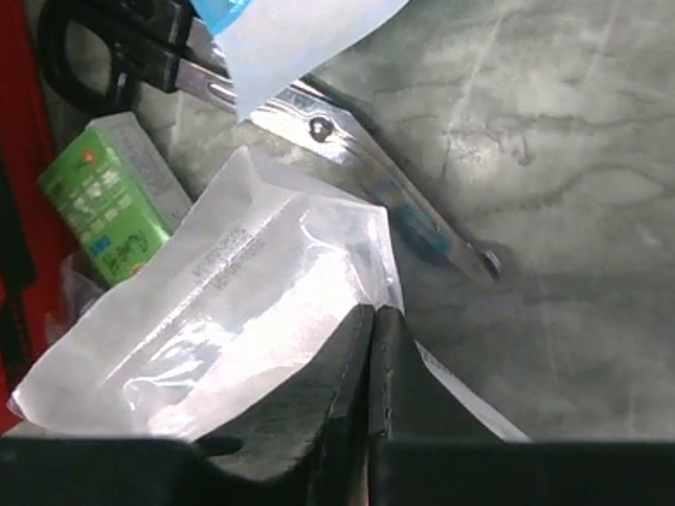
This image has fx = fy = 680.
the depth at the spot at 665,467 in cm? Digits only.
3.1
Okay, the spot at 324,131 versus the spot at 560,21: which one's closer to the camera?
spot at 560,21
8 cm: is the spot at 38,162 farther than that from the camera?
yes
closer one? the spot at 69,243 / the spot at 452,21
spot at 452,21
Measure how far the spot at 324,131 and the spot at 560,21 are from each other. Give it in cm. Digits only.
6.3
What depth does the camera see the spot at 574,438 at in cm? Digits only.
17.1
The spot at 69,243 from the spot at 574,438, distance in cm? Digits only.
16.3
